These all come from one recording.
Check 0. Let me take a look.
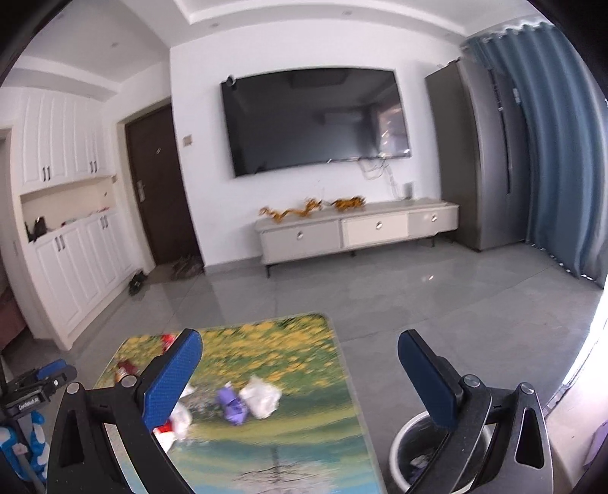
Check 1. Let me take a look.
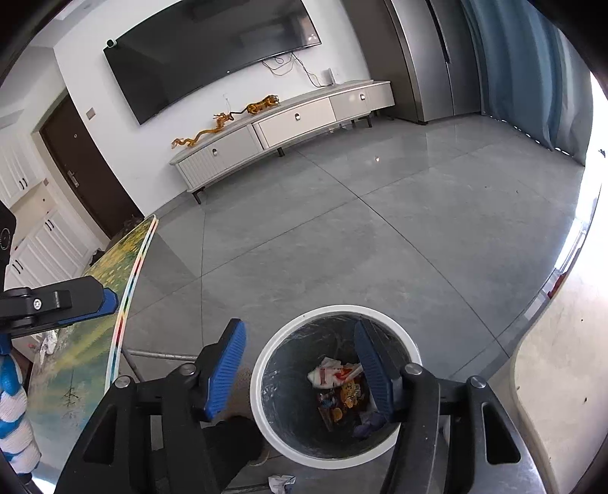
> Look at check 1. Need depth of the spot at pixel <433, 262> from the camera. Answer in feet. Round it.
Approx. 2 ft.
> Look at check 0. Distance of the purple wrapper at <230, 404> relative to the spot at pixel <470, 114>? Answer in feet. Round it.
Approx. 7 ft.
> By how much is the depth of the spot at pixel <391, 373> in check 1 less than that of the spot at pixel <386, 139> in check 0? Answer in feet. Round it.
5 ft.
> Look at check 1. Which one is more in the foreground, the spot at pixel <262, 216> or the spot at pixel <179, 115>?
The spot at pixel <262, 216>.
